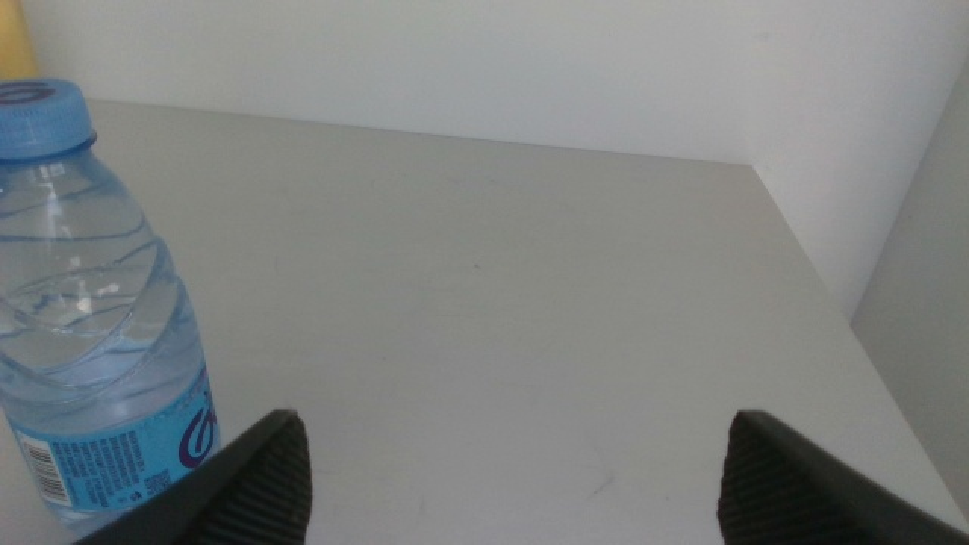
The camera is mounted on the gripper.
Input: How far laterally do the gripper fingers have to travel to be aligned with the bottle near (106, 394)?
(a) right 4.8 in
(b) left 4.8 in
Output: b
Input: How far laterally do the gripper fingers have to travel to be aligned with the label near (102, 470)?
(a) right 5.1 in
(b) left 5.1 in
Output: b
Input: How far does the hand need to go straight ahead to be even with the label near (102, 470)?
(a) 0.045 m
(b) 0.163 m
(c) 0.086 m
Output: c
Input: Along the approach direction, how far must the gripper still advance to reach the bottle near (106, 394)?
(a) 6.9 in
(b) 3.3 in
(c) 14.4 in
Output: b
